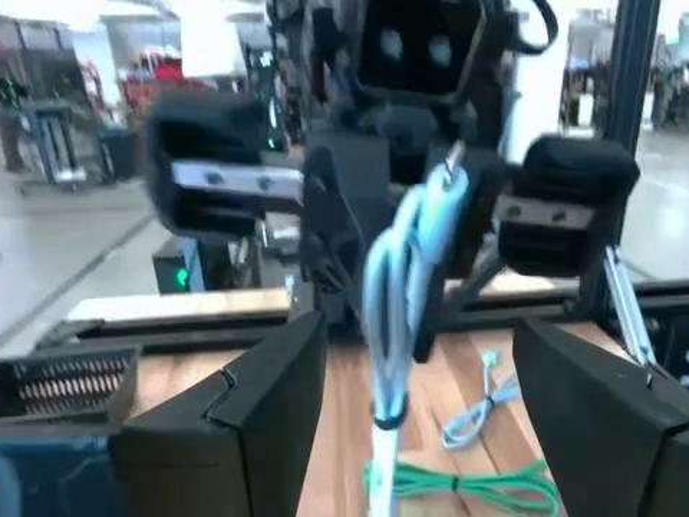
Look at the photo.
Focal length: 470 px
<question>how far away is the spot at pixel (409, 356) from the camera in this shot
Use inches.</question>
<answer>Looks like 4.9 in.</answer>
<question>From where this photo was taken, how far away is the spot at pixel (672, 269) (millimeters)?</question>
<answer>I'd estimate 2671 mm.</answer>
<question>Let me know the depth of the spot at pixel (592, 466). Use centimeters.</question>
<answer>Roughly 7.2 cm from the viewpoint.</answer>
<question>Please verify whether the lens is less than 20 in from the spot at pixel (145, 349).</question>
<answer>No</answer>
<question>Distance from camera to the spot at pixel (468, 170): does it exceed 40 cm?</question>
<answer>No</answer>
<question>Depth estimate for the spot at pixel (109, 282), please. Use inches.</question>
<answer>I'd say 121.2 in.</answer>
